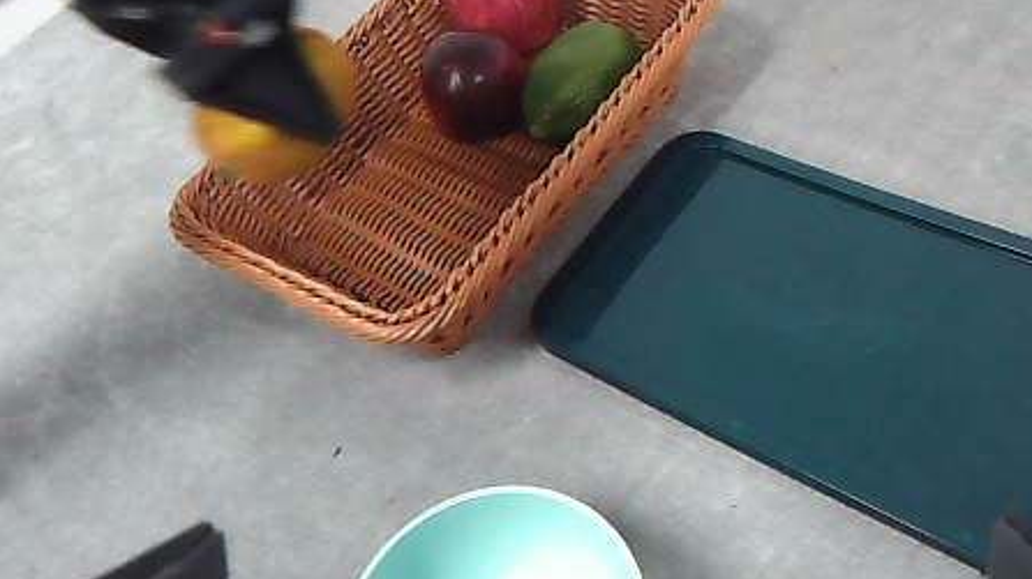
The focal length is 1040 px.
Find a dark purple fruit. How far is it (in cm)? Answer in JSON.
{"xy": [474, 84], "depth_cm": 56.6}
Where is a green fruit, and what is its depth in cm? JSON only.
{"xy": [580, 77], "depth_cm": 55.3}
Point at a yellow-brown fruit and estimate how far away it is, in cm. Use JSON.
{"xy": [257, 151], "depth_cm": 46.2}
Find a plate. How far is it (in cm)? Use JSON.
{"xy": [857, 331], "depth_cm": 49.0}
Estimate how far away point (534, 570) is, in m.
0.446
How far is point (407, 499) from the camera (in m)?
0.490
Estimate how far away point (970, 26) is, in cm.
60.3
